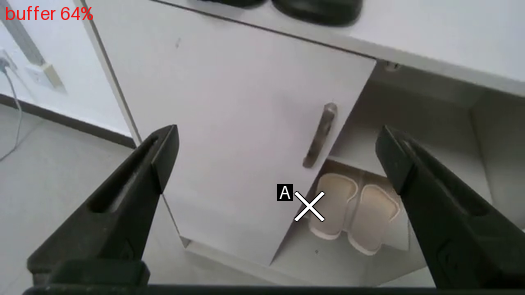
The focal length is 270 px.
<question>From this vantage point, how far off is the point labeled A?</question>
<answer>576 mm</answer>
